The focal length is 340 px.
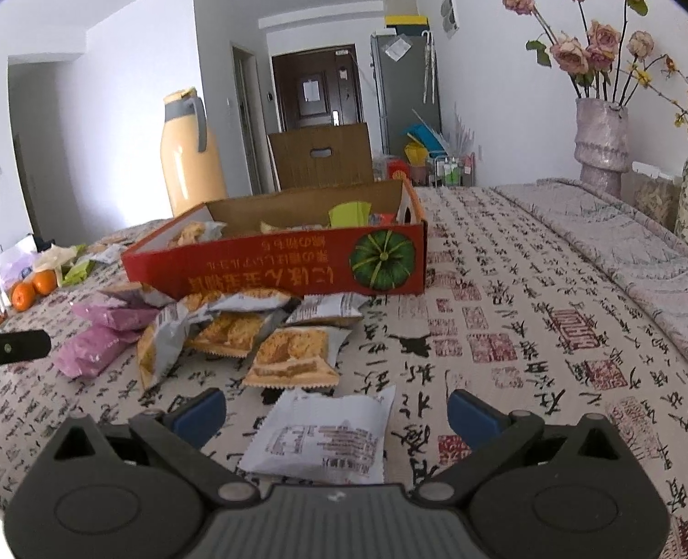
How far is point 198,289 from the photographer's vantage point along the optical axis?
33.3 cm

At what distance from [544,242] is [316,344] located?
1.181ft

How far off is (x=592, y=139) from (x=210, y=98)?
9.842ft

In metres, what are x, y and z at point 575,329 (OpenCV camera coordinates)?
(0.193, 0.037, 0.235)

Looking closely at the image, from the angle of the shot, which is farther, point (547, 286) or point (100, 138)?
point (100, 138)

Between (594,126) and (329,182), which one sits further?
(329,182)

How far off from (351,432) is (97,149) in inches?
150.05

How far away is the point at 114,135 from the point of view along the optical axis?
2.570 m

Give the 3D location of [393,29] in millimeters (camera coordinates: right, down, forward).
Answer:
(468, -2361, 2528)

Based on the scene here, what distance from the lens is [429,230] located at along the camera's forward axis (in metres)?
0.480

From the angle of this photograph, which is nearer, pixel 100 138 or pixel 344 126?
pixel 344 126

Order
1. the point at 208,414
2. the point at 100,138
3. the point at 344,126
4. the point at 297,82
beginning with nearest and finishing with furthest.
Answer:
the point at 208,414
the point at 344,126
the point at 100,138
the point at 297,82

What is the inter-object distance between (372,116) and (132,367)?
4.907 meters

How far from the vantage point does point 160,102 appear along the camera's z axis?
245.0 cm

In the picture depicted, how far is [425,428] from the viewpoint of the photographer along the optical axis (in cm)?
17.5

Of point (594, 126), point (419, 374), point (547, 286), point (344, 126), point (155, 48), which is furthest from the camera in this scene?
point (155, 48)

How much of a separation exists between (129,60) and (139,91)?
0.388 metres

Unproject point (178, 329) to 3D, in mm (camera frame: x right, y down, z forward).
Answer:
(-119, 34, 223)

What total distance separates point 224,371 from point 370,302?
143mm

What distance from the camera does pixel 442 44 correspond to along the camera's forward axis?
2202 mm

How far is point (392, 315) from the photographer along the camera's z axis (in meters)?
0.288

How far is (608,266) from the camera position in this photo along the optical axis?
0.308 meters

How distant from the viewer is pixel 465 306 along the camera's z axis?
287 millimetres
